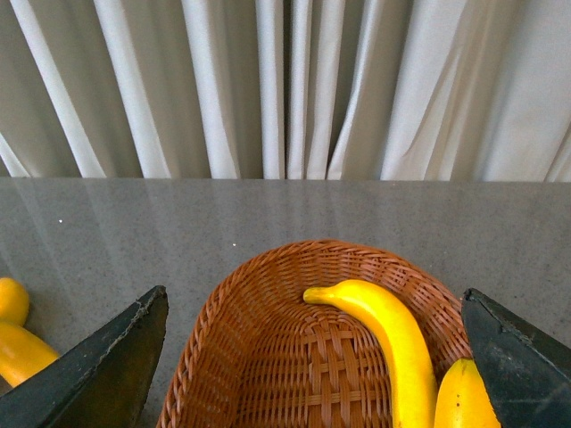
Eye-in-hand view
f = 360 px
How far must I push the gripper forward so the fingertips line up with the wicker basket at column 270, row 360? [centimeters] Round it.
15
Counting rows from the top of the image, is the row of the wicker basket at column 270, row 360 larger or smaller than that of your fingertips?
larger
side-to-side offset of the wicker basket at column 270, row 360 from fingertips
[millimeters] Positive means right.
-22
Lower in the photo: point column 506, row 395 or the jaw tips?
point column 506, row 395
